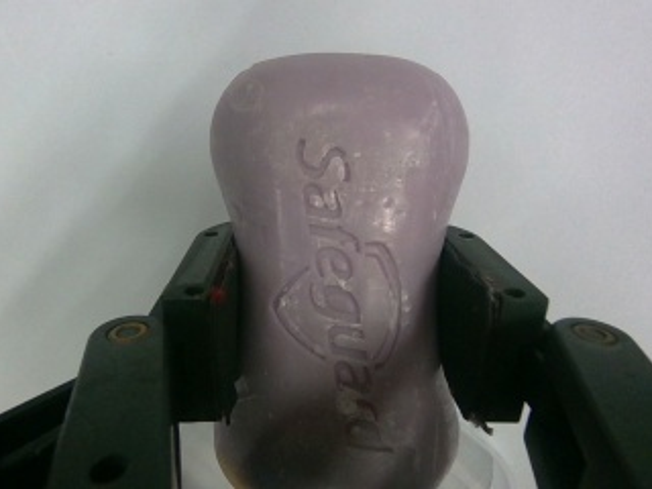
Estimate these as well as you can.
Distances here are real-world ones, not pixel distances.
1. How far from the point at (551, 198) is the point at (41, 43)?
Close to 210 mm.
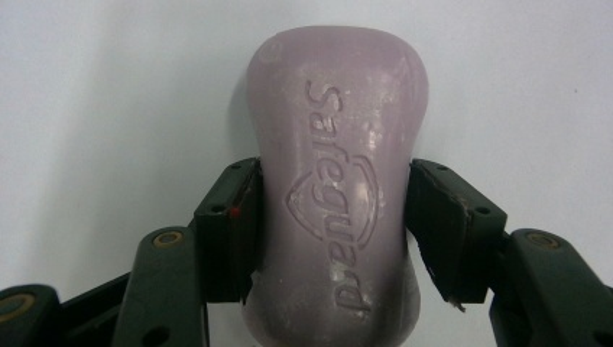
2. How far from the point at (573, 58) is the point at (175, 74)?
Close to 139 mm.
